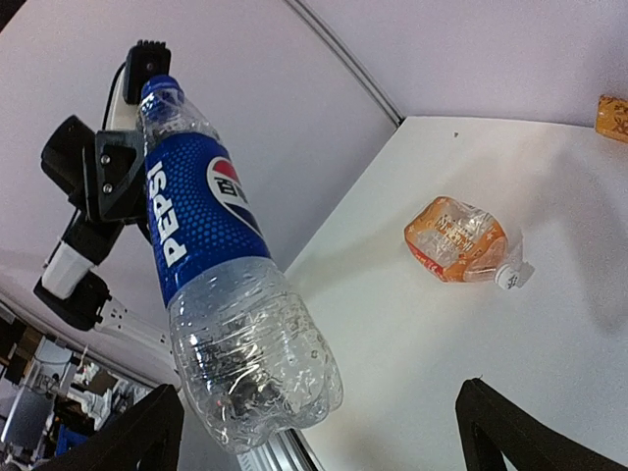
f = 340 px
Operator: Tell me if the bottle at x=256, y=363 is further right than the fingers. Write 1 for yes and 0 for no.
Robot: 0
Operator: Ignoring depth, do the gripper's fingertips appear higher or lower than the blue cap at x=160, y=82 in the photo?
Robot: lower
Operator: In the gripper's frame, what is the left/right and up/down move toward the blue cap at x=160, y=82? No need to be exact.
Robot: left: 11 cm / up: 10 cm
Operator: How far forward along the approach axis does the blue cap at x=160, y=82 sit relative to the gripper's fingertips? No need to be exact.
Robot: 16 cm
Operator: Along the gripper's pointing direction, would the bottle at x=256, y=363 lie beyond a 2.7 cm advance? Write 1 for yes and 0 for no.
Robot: 0
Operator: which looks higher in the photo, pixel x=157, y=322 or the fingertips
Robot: pixel x=157, y=322
